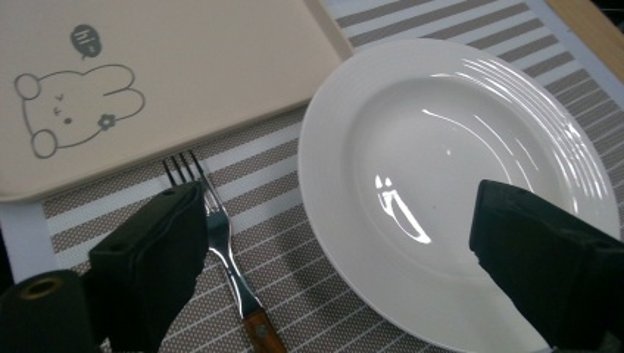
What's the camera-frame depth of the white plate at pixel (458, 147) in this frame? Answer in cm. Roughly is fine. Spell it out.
Twenty-four centimetres
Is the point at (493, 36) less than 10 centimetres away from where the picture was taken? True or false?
False
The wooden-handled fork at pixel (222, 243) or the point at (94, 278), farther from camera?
The wooden-handled fork at pixel (222, 243)
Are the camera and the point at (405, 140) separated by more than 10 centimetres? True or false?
True
